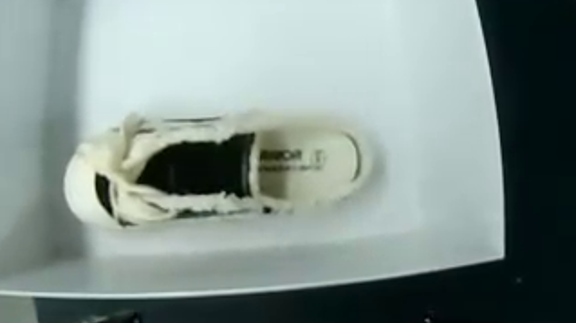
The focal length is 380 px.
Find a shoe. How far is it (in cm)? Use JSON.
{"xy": [150, 172], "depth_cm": 28.2}
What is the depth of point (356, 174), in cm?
30.8
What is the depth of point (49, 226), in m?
0.34
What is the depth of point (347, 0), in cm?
34.0
